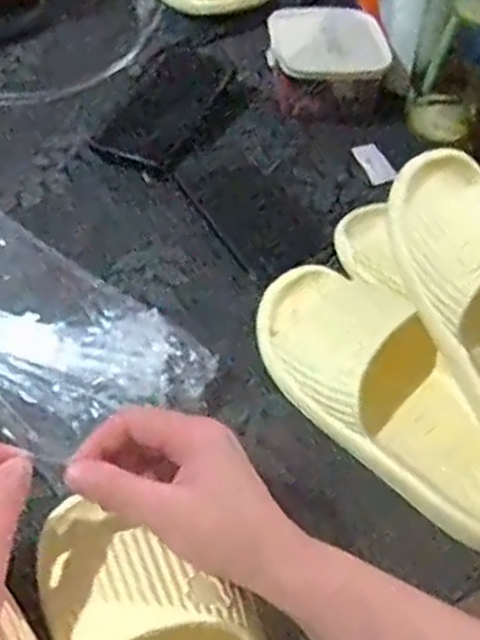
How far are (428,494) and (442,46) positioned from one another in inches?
16.79

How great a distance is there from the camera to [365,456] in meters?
0.52

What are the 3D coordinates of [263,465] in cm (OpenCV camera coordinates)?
(1.6, 9.8, 53.2)

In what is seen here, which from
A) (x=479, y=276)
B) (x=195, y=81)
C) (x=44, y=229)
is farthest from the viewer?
(x=195, y=81)

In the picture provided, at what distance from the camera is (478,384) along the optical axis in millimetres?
485

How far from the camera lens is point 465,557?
48.3 cm

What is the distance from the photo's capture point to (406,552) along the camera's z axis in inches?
19.45

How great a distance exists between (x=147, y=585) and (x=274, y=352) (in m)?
0.20

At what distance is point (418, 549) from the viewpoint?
492mm

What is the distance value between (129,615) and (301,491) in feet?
0.53

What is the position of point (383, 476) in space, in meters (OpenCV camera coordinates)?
(0.094, 0.102, 0.507)

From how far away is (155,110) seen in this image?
0.77 m

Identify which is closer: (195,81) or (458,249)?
(458,249)

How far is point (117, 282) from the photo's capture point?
2.047 feet

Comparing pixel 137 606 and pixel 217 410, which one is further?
pixel 217 410

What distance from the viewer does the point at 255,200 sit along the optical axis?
28.04 inches

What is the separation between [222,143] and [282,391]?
0.30m

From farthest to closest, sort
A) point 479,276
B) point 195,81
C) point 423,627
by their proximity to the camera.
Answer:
point 195,81, point 479,276, point 423,627

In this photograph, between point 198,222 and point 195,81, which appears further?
point 195,81

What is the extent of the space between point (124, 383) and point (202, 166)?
10.42 inches

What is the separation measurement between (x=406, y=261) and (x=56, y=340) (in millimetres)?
250

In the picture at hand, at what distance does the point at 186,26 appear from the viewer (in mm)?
867

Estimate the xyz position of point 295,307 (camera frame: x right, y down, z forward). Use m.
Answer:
(0.041, -0.010, 0.587)
